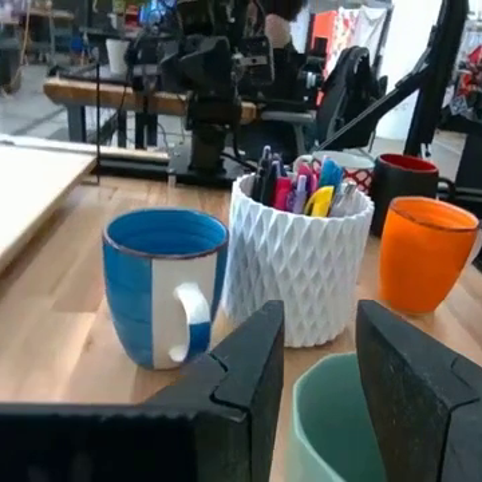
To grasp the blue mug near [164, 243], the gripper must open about 7.7 centimeters.
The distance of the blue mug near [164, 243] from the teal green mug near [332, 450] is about 20.9 centimeters.
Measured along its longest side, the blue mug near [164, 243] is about 12.0 centimeters.
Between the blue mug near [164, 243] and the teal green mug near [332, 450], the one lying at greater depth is the blue mug.
